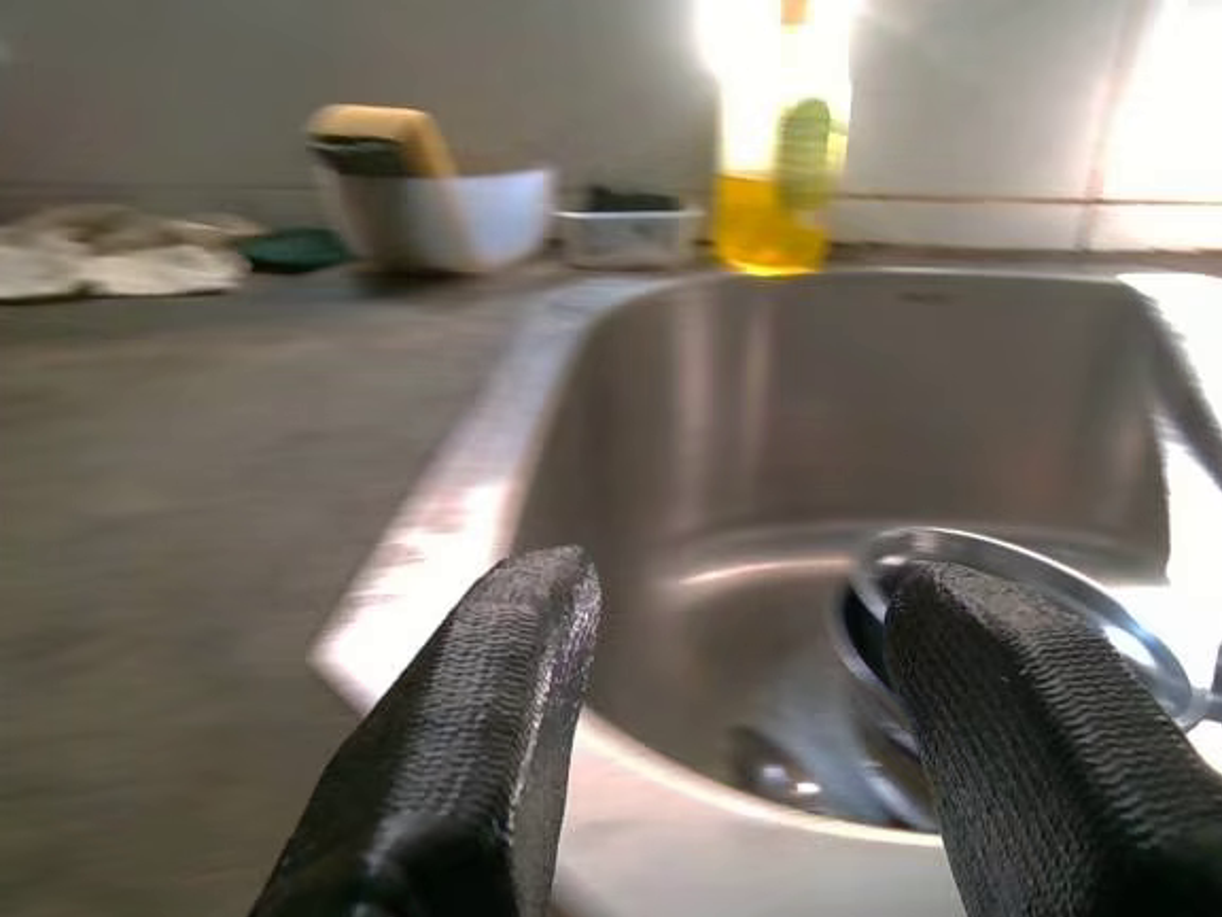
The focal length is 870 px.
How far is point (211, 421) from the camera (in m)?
0.305
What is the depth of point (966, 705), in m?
0.079
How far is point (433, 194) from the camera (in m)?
0.465
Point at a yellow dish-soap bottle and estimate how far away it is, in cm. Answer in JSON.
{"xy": [775, 52], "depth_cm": 49.1}
